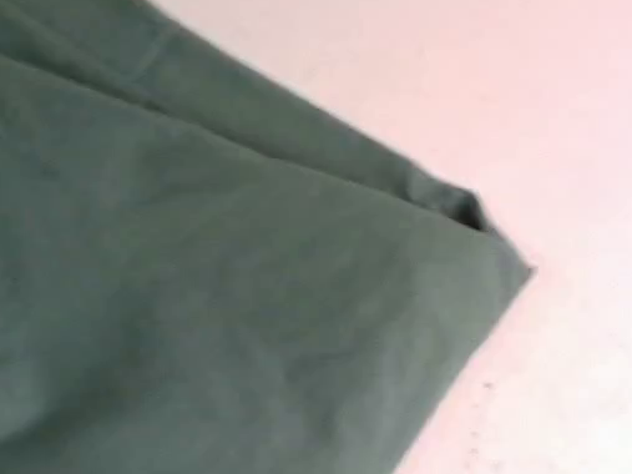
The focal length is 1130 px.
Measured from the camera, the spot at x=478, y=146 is 54 centimetres away.
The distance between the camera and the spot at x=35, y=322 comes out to 43 centimetres.
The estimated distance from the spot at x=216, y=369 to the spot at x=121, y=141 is 11 centimetres.
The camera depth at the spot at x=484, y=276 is 47 centimetres.
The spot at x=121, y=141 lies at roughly 47 centimetres from the camera.
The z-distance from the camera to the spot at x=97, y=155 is 46 centimetres.
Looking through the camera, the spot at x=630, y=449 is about 48 centimetres away.
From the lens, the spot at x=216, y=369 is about 43 centimetres away.
